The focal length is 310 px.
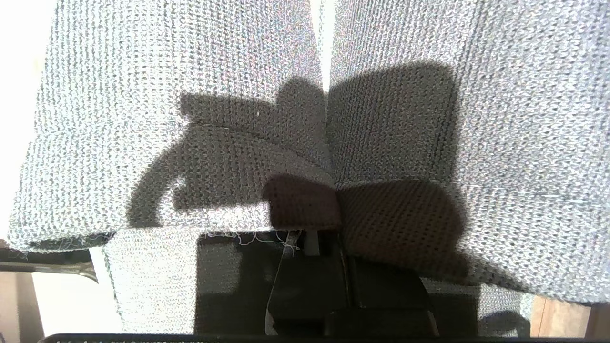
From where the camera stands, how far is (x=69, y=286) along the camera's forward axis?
11.45 inches

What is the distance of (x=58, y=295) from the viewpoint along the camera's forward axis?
0.293 m

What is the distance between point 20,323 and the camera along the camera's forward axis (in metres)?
0.301

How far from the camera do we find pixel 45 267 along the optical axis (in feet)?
0.951

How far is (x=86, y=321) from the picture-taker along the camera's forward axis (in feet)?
0.982

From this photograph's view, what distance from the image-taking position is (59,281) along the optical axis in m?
0.290

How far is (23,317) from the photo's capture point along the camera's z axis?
0.981 ft
